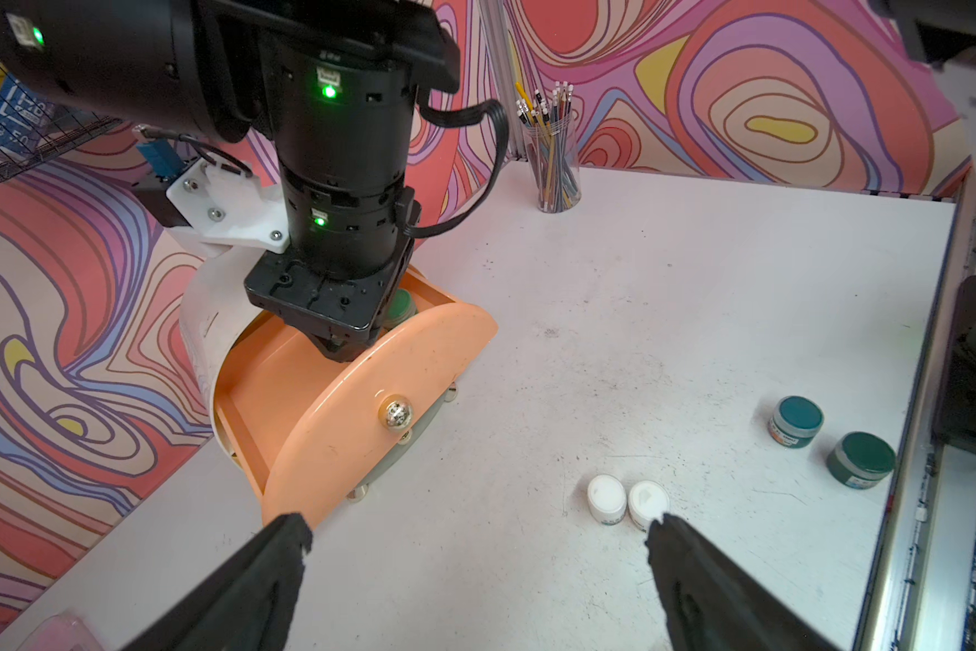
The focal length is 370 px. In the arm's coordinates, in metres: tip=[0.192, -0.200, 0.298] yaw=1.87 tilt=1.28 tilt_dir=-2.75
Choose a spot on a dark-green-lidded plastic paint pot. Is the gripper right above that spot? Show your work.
Dark-green-lidded plastic paint pot: at (862, 460)
Spot straight below the gripper: below the image
Gap right in the image ≈ 0.245 m
Gap up in the image ≈ 0.109 m
Image right, in the arm's axes = (cos(yaw), sin(yaw)) = (cos(1.87), sin(1.87)) = (-0.295, 0.956)
Image up, in the arm's axes = (-sin(yaw), cos(yaw)) = (-0.956, -0.295)
Move = gap right * image right + gap up * image up = 0.245 * (-0.295, 0.956) + 0.109 * (-0.956, -0.295) = (-0.176, 0.202) m
Goal = tip + move = (0.192, -0.200) + (-0.176, 0.202) = (0.016, 0.002) m
Distance to move = sqrt((-0.176)^2 + 0.202^2) = 0.268 m
Lined up (within 0.02 m)? 0.268 >= 0.02, so no
